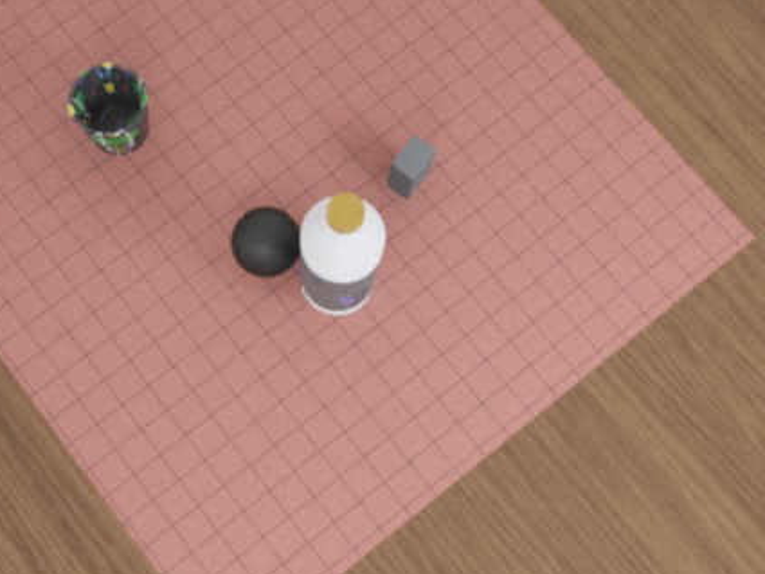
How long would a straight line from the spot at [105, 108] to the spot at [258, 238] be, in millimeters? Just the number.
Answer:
225
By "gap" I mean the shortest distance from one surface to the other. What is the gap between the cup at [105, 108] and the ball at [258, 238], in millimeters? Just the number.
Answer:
127
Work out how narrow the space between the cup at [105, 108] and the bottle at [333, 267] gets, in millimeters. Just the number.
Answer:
193
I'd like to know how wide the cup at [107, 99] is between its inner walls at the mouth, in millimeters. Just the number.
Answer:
65
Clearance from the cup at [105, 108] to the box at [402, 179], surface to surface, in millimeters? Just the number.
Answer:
233
